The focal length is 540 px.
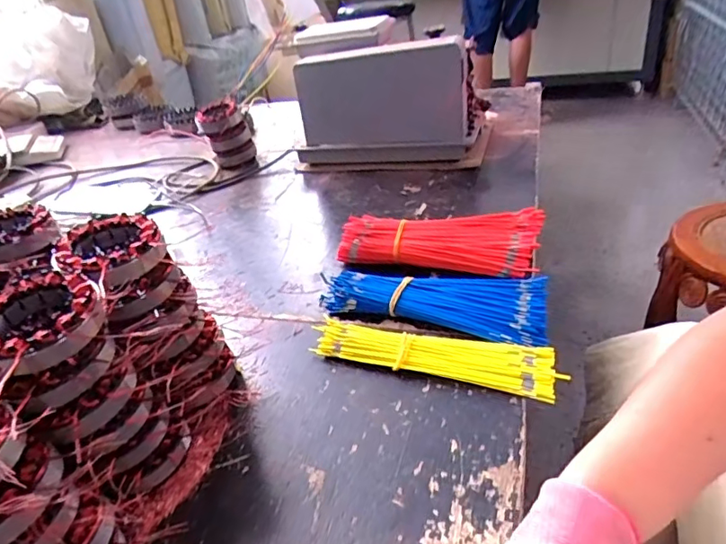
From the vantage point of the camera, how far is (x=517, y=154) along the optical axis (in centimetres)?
96.6

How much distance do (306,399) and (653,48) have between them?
263.0 cm

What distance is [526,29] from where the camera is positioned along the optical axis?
2.374 m

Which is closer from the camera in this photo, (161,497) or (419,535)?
(419,535)

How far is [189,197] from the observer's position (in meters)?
0.990

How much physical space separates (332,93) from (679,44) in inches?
79.03

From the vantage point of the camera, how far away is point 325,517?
1.378 ft

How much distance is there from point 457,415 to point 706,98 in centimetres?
196.9

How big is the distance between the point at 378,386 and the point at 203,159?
786 millimetres

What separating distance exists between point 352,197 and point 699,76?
187.1 centimetres

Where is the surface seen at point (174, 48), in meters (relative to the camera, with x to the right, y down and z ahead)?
(-0.750, -0.893, 2.124)

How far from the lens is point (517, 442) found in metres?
0.447

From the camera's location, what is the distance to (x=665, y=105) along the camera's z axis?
2.405 m

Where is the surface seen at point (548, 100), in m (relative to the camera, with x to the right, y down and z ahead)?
(0.912, -0.848, 2.666)

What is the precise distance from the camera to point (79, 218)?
32.46 inches

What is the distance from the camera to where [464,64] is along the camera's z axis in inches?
34.94

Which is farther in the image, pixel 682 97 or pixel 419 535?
pixel 682 97

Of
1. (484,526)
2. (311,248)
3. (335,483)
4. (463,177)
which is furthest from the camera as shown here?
(463,177)

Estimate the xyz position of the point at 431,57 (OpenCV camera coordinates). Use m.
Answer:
(0.110, -0.346, 0.867)

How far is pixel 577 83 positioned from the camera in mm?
2629

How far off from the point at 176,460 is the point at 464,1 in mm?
2386

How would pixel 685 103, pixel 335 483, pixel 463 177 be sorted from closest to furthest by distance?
pixel 335 483 < pixel 463 177 < pixel 685 103

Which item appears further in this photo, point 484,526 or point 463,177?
point 463,177
